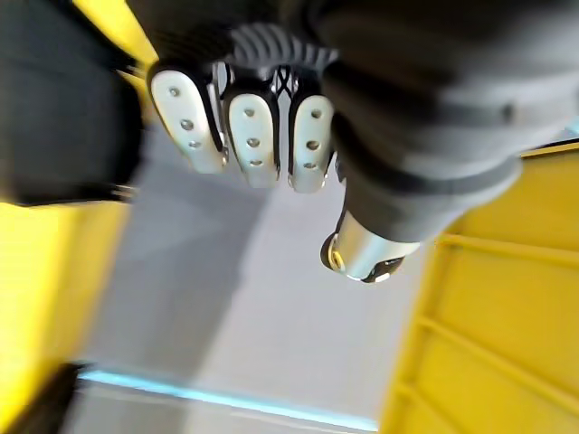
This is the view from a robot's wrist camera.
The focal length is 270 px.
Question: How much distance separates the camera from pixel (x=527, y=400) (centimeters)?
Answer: 13.6 centimeters

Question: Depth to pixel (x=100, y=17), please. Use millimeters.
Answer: 157 millimeters

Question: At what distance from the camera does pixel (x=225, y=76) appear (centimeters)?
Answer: 13.9 centimeters

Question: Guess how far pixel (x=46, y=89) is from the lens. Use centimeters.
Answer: 16.2 centimeters

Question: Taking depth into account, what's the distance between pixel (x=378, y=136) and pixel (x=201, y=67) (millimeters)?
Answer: 74 millimeters

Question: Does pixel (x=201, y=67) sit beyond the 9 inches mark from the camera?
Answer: no

